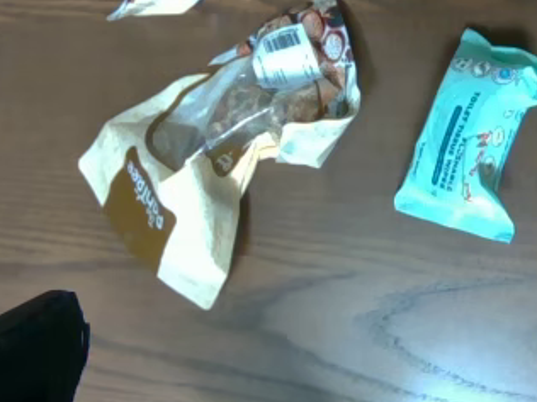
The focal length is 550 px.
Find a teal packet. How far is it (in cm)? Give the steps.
Location: (495, 78)
Edge pixels: (450, 226), (510, 48)
Apparent size = sqrt((510 - 450)^2 + (226 - 48)^2) = 188 px
Actual size ≈ 11.3 cm
Depth = focal length * actual size / apparent size = 550 * 11.3 / 188 = 33.1 cm
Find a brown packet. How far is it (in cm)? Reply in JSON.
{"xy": [267, 106], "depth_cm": 34.0}
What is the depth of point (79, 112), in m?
0.42
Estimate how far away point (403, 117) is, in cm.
37.4
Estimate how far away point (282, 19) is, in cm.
37.9
